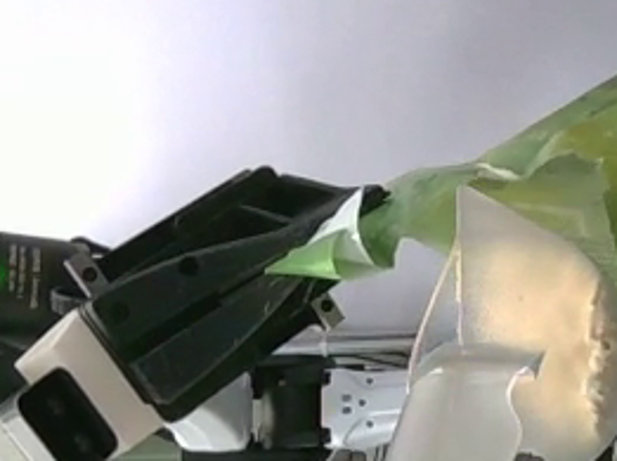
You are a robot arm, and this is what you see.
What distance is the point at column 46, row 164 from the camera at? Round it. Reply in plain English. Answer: I'd estimate 99 cm.
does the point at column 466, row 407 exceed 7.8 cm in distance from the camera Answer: Yep.
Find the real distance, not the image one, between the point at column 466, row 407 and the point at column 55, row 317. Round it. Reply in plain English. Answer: ~32 cm
